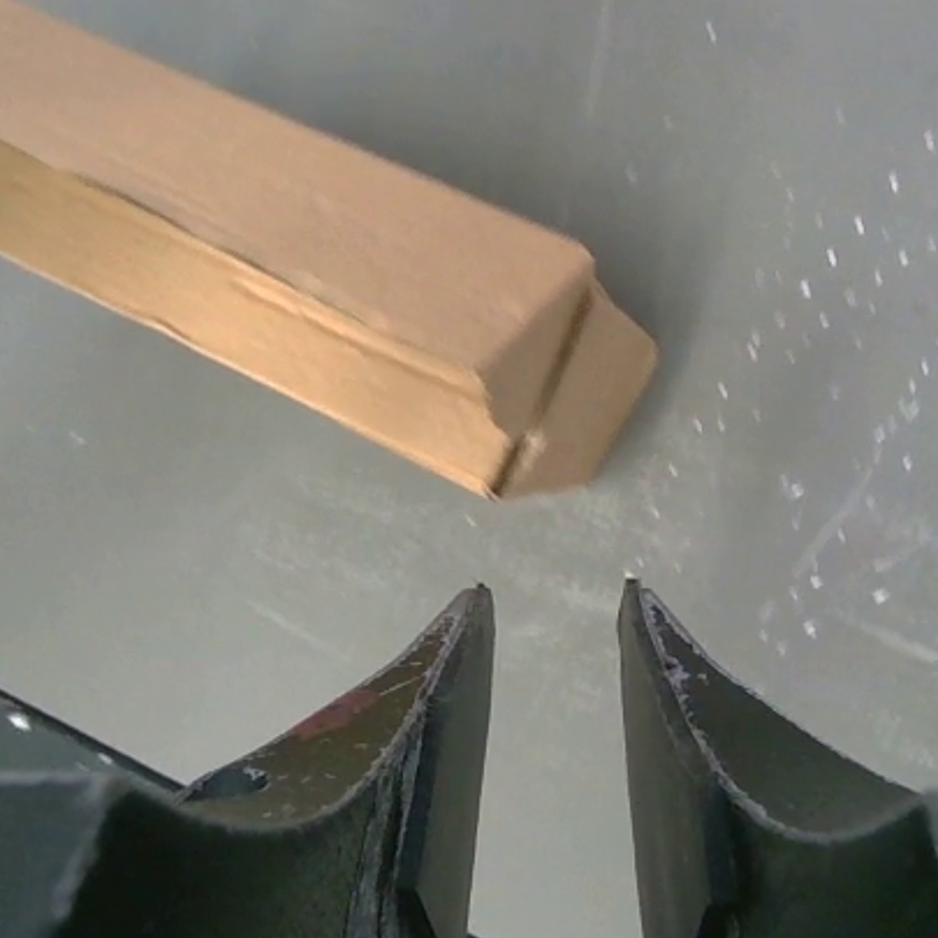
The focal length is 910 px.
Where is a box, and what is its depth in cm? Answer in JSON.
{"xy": [436, 323], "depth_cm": 17.7}
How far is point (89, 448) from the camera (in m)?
0.328
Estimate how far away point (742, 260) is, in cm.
27.4
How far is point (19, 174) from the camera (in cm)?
22.4
